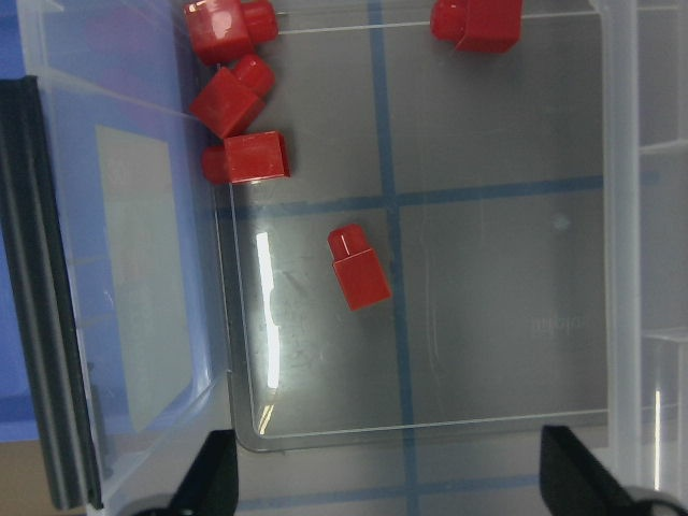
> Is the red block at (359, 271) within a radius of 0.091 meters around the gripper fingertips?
no
